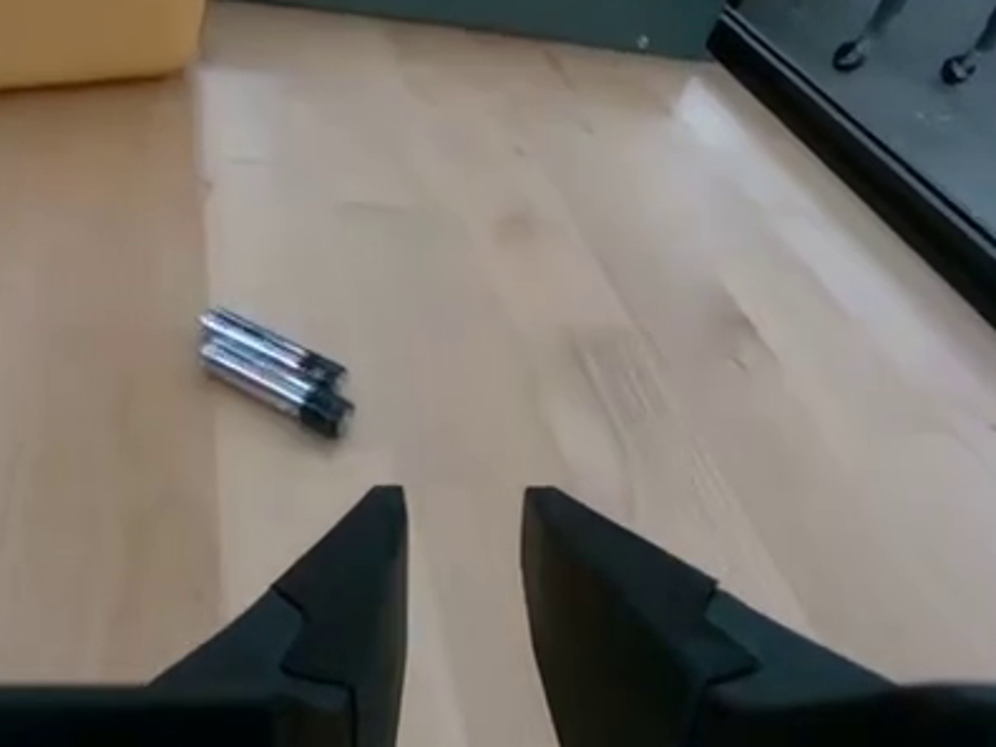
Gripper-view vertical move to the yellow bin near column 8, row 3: Up
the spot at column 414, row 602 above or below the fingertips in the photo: Below
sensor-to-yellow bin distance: 0.277 meters
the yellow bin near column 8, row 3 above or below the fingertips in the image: Above
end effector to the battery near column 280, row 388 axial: 0.105 meters
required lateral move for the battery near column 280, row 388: Left
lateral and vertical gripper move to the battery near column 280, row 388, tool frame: Left by 0.039 meters, down by 0.024 meters
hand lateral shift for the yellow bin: Left by 0.140 meters
